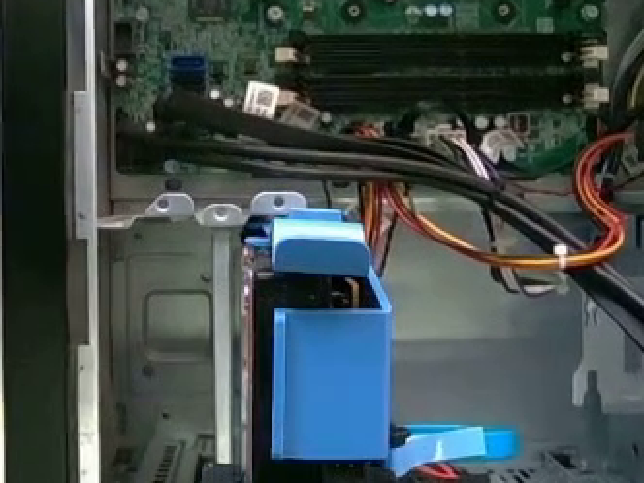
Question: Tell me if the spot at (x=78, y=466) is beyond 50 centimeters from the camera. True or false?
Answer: False

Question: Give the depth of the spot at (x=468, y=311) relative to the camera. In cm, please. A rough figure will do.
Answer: Approx. 41 centimeters

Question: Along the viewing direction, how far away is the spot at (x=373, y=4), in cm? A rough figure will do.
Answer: Approx. 38 centimeters

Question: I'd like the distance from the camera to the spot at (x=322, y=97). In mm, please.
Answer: Approx. 373 millimeters

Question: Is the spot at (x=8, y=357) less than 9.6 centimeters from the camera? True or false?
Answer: False

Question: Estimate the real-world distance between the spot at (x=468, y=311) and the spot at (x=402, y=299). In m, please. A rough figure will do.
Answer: Approx. 0.03 meters

